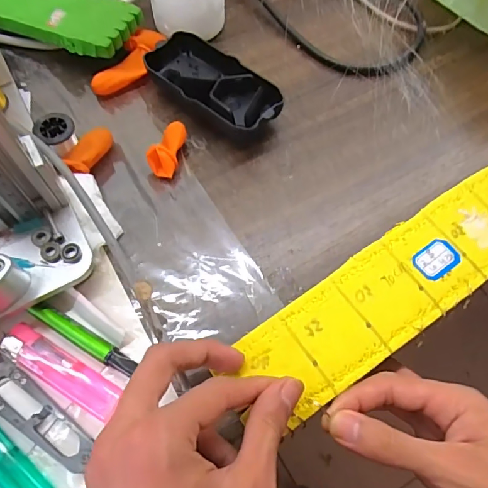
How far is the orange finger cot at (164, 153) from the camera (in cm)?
30.5
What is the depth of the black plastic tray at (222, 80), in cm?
32.4
